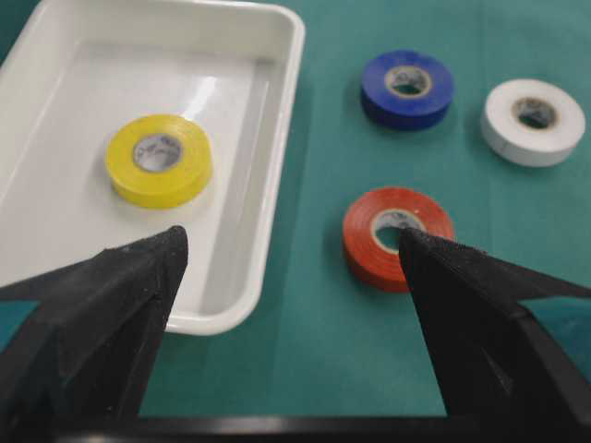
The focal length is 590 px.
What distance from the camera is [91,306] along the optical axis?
102 millimetres

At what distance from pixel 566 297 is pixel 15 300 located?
97 mm

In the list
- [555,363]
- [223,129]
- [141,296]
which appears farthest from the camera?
[223,129]

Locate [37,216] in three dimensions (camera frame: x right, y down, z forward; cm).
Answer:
(-17.7, 0.0, 41.6)

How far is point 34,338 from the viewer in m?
0.090

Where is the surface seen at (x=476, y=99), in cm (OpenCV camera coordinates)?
(15.7, -9.8, 48.8)

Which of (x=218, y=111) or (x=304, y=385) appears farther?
(x=218, y=111)

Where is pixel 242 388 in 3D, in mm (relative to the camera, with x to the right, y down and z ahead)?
(-27, 103, 352)

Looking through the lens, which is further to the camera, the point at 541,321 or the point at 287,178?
the point at 287,178

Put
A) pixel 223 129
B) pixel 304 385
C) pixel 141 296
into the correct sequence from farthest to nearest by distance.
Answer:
1. pixel 223 129
2. pixel 304 385
3. pixel 141 296

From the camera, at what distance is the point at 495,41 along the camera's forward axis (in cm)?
52.8

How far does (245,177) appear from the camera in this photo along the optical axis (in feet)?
1.441

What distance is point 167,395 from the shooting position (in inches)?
13.75

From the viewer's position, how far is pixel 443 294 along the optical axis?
132 mm

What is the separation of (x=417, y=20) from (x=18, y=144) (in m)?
0.362

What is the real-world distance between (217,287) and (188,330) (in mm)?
65

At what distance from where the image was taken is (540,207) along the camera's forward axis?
1.404ft

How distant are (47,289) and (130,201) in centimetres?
32.0

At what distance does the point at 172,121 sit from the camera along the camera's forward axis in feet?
1.434

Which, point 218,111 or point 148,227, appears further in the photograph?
point 218,111

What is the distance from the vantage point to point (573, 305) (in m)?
0.100

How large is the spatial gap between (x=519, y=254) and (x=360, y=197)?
0.384ft

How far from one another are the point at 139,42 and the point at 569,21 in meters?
0.395
